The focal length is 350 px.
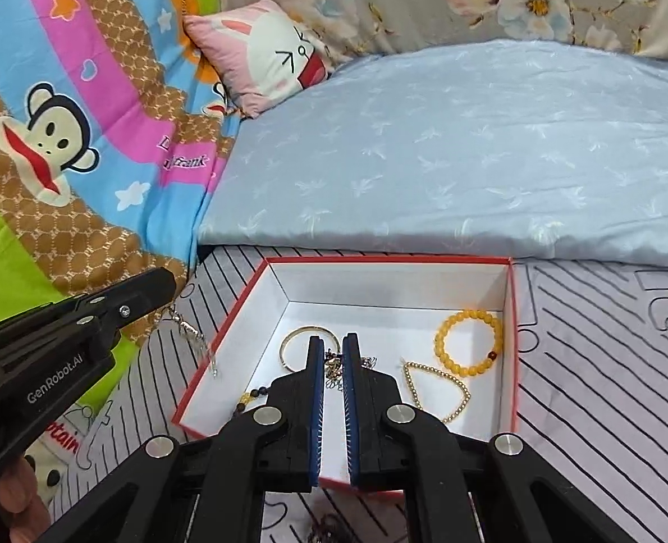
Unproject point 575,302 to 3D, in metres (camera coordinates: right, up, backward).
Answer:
(0.223, -0.030, -0.266)

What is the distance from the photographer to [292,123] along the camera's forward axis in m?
0.691

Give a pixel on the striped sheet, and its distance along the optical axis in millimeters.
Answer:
(613, 362), 212 millimeters

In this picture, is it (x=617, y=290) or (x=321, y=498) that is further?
(x=617, y=290)

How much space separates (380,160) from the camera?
1.558 feet

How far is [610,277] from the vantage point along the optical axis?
268 mm

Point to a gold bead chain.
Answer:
(437, 390)

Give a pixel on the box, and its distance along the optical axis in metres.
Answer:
[389,260], 0.293 metres

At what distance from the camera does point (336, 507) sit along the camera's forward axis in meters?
0.211

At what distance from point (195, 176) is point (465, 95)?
1.741 feet

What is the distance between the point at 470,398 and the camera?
0.797ft

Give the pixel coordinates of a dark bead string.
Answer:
(251, 396)

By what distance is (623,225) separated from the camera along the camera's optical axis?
0.266 metres

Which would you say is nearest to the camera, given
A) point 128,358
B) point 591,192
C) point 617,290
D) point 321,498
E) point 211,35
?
point 321,498

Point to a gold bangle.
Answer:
(302, 342)

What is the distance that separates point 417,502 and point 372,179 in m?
0.423

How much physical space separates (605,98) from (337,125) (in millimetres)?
568

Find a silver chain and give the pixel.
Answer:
(190,331)

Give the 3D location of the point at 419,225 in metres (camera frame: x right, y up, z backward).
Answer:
(0.089, 0.048, -0.354)

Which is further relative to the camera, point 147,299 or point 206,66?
point 206,66

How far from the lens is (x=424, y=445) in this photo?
6.4cm

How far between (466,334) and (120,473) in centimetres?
28.3

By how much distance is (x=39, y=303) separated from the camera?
31.9 centimetres
